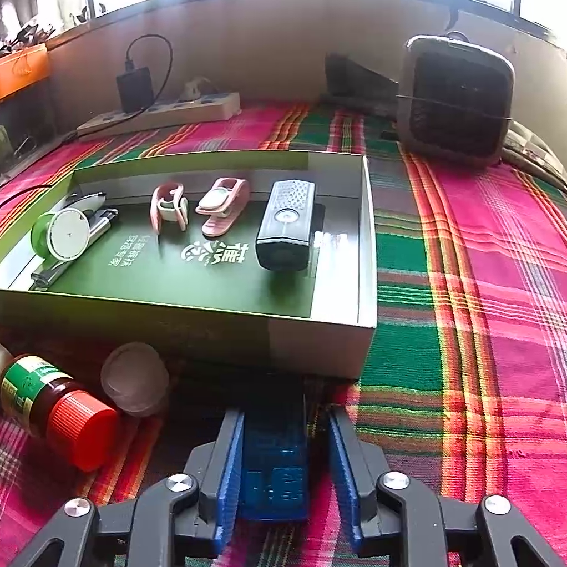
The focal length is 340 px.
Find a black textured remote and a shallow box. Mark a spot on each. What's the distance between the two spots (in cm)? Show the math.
Black textured remote: at (285, 228), depth ≈ 16.9 cm
Shallow box: at (184, 293), depth ≈ 17.5 cm
Gap across the image ≈ 6.3 cm
Depth gap = 17.5 − 16.9 = 0.6 cm
Straight-line distance = √(gap across the image² + depth gap²) = √(6.3² + 0.6²) = 6.3 cm
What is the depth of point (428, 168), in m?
0.28
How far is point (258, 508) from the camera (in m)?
0.10
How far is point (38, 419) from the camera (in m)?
0.10
